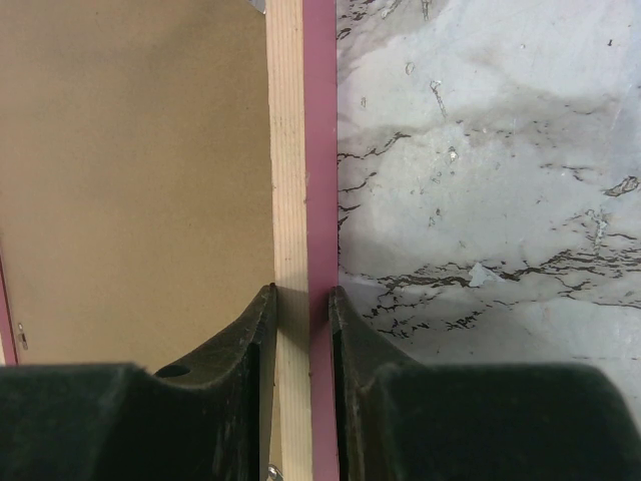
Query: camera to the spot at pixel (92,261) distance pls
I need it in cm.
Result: 24.2 cm
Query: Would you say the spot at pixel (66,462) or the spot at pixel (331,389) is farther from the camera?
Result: the spot at pixel (331,389)
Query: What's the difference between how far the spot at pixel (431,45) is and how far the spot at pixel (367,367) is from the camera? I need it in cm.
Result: 4.5 cm
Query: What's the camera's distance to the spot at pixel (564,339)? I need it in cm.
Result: 11.2 cm
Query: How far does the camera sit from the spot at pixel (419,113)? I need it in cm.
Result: 12.5 cm
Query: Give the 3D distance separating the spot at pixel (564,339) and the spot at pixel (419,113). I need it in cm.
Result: 8.0 cm
